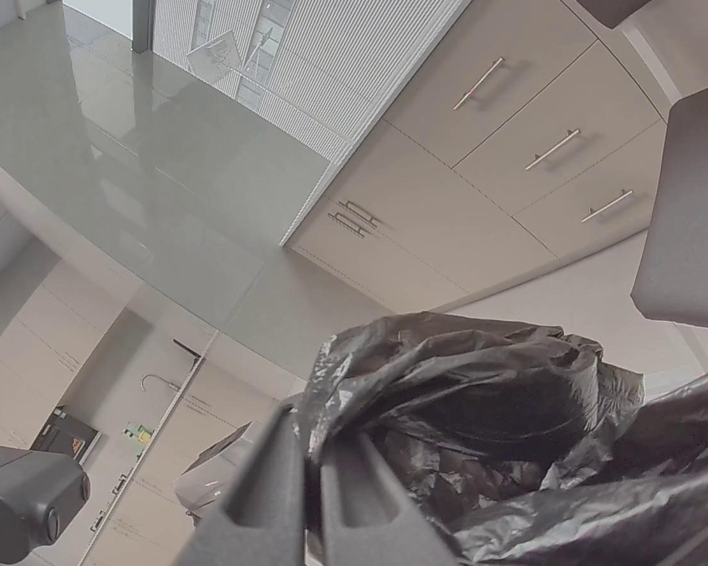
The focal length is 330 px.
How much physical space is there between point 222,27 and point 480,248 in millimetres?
1406

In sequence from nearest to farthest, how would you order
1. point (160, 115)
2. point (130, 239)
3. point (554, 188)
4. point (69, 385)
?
1. point (554, 188)
2. point (130, 239)
3. point (160, 115)
4. point (69, 385)

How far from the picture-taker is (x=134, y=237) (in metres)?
1.079

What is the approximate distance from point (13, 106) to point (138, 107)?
0.642 m

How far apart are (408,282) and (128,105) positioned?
1524mm

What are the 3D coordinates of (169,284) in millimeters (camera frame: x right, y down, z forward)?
(-678, 21, 1109)

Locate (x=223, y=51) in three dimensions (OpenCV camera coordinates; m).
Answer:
(-0.594, -1.069, 1.218)

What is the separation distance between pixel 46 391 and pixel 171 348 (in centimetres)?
113.2

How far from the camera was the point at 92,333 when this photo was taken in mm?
2217

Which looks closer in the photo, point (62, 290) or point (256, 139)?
point (256, 139)

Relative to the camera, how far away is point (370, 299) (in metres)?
1.519

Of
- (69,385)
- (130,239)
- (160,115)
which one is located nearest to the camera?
(130,239)

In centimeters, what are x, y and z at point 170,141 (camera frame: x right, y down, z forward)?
(-82.5, -62.8, 125.2)

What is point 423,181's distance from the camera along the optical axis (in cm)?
85.9

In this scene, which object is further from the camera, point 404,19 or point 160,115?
point 160,115

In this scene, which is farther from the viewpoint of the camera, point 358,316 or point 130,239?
point 358,316

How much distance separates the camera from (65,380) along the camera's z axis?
6.602ft

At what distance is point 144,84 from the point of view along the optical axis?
124.8cm

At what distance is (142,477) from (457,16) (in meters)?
3.069

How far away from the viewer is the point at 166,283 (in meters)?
1.103

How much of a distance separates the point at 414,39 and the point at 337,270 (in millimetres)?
941

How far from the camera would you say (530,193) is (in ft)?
2.536

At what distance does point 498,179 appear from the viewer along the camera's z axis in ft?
2.534
